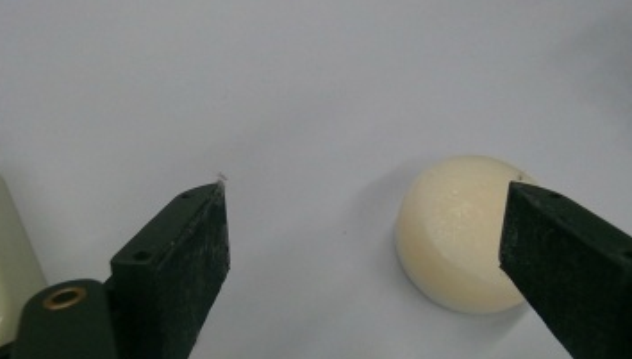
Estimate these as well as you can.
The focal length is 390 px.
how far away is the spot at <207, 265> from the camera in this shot 8.6 cm.
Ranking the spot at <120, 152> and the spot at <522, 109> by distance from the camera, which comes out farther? The spot at <522, 109>.
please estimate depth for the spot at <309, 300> 16.7 cm.
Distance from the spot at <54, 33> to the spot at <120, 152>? 12.1 cm.
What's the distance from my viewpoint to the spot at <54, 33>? 26.1 cm.
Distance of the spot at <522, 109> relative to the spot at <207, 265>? 22.7 cm.
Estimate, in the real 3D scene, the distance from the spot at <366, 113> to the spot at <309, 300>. 11.8 cm.
